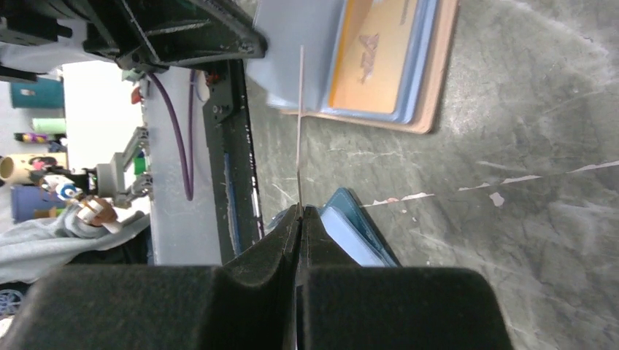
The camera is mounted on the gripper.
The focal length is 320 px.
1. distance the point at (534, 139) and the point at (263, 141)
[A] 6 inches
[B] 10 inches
B
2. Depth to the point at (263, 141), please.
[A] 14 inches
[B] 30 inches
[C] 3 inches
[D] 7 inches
A
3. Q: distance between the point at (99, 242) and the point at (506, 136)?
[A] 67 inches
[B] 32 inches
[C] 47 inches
C
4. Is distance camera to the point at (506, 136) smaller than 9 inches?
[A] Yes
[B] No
A
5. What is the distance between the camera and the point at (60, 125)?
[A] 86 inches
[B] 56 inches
A
